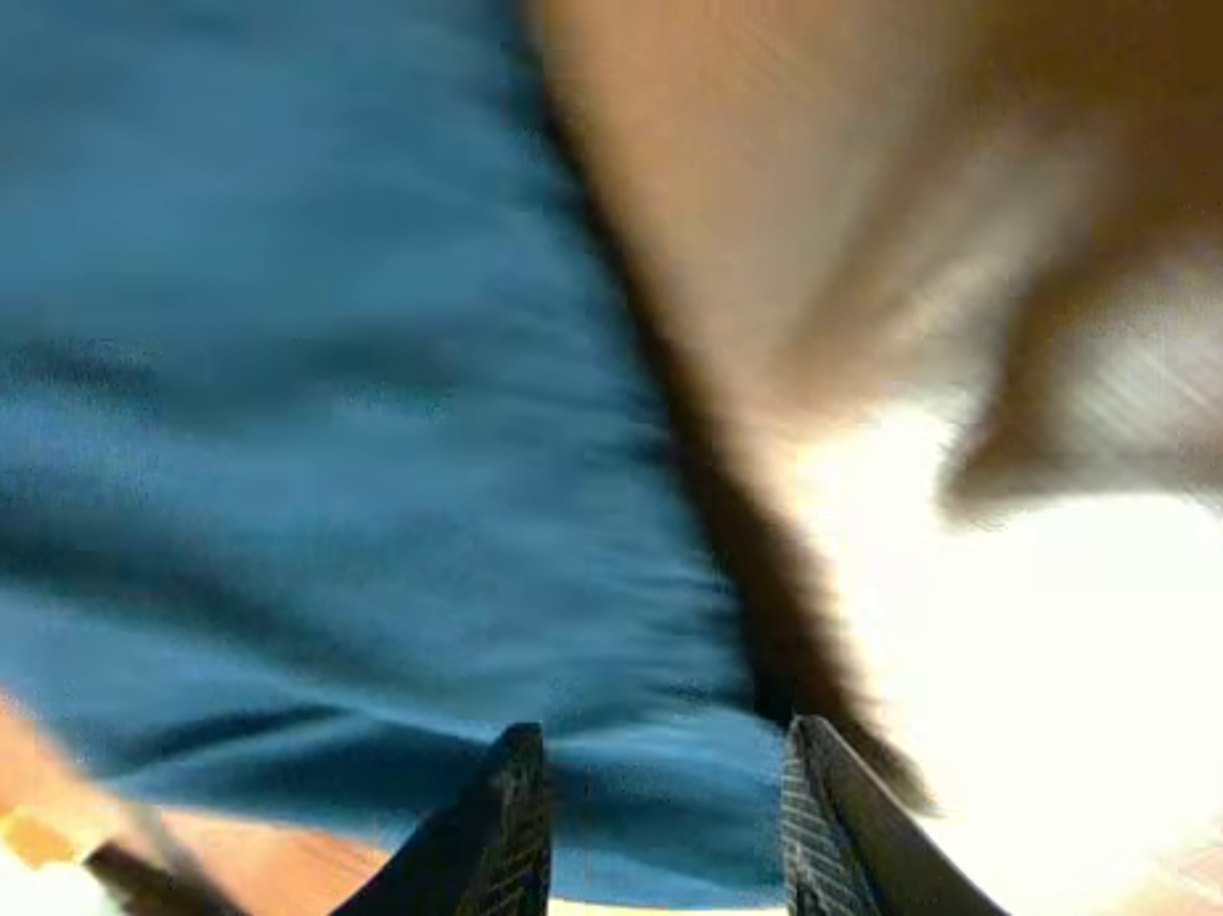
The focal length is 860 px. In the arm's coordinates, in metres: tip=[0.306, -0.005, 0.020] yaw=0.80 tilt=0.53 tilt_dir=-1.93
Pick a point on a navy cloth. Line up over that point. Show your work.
Navy cloth: pixel (250, 480)
Spot straight below the gripper: (778, 598)
Error right in the picture ≈ -0.104 m
Error up in the picture ≈ -0.013 m (measured parallel to the ground, though from here the point appears above the landing spot)
Picture right, in the arm's axes = (cos(yaw), sin(yaw)) = (cos(0.80), sin(0.80)) = (0.697, 0.717)
Picture up, in the arm's axes = (-sin(yaw), cos(yaw)) = (-0.717, 0.697)
Move = error right * picture right + error up * picture up = -0.104 * (0.697, 0.717) + (-0.013) * (-0.717, 0.697) = (-0.063, -0.084) m
Goal = tip + move = (0.306, -0.005) + (-0.063, -0.084) = (0.243, -0.089) m
Distance to move = sqrt((-0.063)^2 + (-0.084)^2) = 0.105 m
Lined up already (within 0.02 m)? 0.105 >= 0.02, so no
